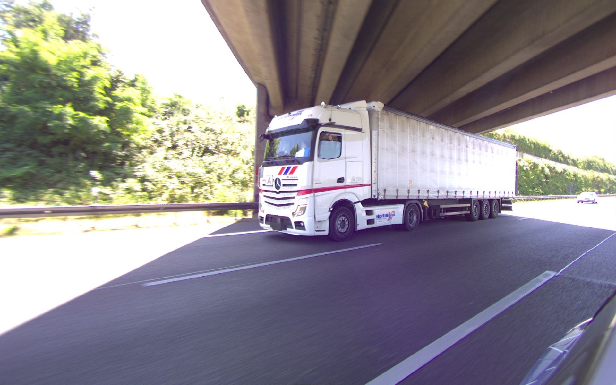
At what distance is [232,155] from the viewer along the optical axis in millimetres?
22106

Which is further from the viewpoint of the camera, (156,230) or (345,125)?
(156,230)

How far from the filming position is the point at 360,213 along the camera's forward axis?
31.8 feet

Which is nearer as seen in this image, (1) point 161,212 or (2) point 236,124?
(1) point 161,212

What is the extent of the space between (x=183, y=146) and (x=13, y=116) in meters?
7.79

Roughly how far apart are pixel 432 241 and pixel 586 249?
11.7 ft

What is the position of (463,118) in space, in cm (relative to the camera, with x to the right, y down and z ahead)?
(881, -372, 1763)

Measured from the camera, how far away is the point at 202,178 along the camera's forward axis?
17.7 metres

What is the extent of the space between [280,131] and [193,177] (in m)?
8.72

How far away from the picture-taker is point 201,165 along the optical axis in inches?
723

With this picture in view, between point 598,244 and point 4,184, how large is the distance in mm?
19829

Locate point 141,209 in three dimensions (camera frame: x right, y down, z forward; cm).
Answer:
(-582, 72, 1140)

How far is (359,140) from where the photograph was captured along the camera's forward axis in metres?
9.32

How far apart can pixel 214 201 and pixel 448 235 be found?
414 inches

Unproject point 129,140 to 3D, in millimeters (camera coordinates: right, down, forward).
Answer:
(-9589, -2548, 17466)

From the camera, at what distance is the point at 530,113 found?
1523 cm

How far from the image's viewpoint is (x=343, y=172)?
350 inches

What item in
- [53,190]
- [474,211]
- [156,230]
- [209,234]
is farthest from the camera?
[474,211]

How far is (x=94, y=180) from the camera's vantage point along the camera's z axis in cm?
1442

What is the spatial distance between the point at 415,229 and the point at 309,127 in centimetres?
539

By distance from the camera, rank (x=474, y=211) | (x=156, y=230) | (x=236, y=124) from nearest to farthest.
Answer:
(x=156, y=230) → (x=474, y=211) → (x=236, y=124)

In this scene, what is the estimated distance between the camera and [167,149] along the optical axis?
18969mm

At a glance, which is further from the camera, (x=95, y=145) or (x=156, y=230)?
(x=95, y=145)
